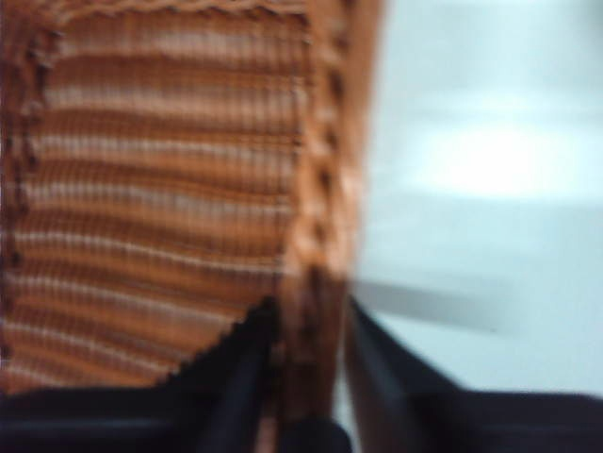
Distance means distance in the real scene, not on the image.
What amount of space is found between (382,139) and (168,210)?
0.281 ft

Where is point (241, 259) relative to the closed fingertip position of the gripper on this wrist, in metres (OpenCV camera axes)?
(-0.025, -0.013, 0.023)

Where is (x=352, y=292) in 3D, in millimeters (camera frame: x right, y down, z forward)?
(16, 25, 156)

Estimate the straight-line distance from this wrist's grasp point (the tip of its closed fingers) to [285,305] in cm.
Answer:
2.0

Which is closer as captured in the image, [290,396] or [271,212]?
[290,396]

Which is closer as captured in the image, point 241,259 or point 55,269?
point 241,259

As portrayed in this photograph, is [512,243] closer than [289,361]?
No

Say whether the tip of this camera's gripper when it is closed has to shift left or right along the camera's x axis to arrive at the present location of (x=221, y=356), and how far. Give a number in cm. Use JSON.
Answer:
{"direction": "left", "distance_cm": 1.8}

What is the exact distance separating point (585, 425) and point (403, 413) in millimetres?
30

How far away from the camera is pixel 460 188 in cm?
14.4

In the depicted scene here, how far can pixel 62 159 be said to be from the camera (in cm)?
17.7

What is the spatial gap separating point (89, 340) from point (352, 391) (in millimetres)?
122

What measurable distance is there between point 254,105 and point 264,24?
2.8 centimetres

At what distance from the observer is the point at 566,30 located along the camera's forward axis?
135 millimetres

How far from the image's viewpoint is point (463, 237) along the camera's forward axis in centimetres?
14.3

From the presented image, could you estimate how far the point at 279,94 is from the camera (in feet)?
0.486

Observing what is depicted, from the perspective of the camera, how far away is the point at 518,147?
0.454ft

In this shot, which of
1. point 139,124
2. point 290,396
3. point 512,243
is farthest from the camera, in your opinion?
point 139,124

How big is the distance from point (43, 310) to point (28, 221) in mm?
39

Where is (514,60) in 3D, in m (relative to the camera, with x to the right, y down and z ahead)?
(0.067, -0.054, 0.140)

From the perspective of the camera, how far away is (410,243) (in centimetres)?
14.9

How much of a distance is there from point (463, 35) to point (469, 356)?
0.108 metres

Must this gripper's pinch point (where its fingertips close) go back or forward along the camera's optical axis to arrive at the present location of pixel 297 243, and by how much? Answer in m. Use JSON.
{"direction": "back", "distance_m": 0.019}

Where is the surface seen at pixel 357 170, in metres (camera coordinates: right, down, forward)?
(0.013, -0.015, 0.113)

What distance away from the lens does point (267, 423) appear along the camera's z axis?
0.377ft

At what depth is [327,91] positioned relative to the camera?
0.375ft

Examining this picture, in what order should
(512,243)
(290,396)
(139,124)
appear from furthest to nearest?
(139,124) → (512,243) → (290,396)
